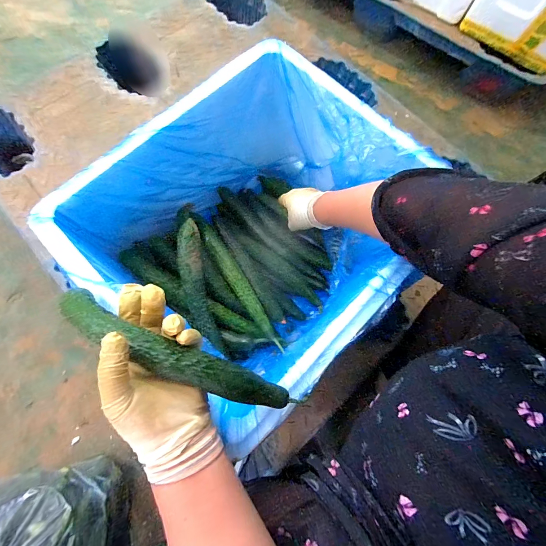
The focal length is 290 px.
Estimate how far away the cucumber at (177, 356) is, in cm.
27.1
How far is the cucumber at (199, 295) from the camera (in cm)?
46.6
